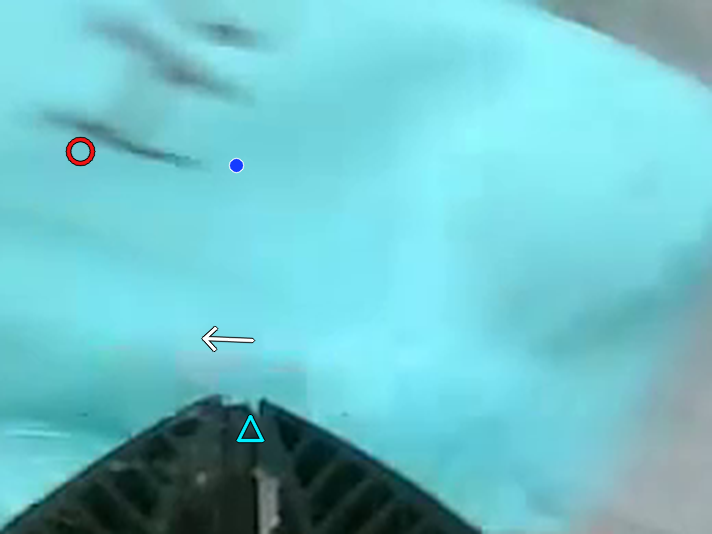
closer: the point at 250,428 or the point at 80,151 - The point at 250,428.
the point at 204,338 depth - 19.9 centimetres.
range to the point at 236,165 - 19.5 centimetres.
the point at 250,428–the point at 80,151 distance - 8.0 centimetres.
